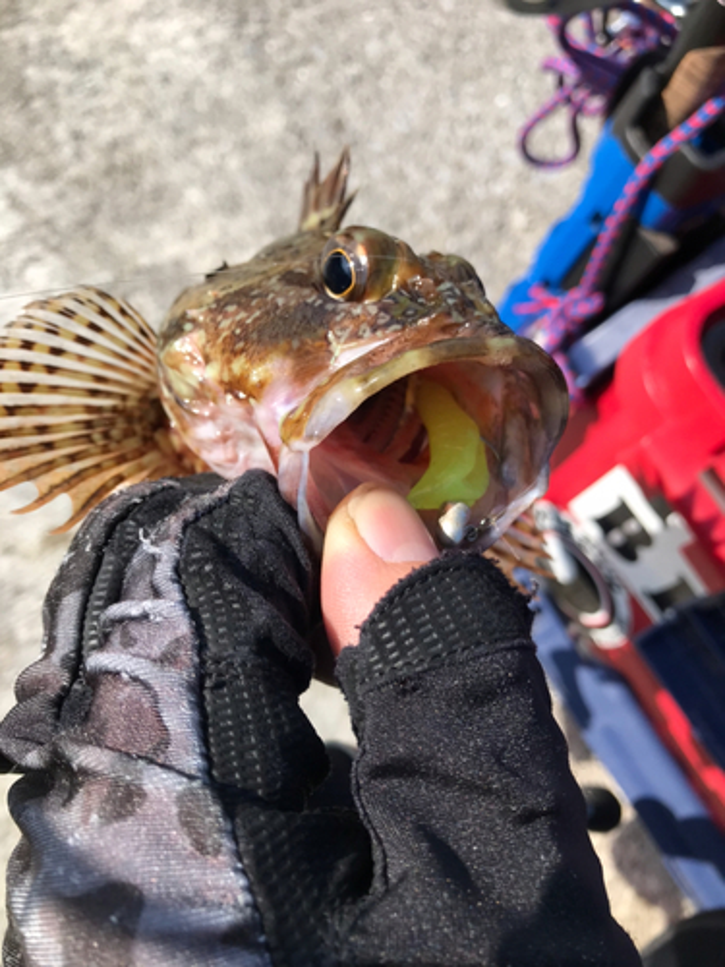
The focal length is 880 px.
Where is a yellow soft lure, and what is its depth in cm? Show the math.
Location: (449, 451)
Edge pixels: (439, 383), (455, 501)
Apparent size = √((455 − 439)² + (501 − 383)²) = 119 px
True size ≈ 2.3 cm
Distance from the camera = focal length × true size / apparent size = 880 × 2.3 / 119 = 17.0 cm
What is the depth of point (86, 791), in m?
0.131
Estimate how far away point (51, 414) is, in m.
0.216
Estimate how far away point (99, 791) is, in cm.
13.0
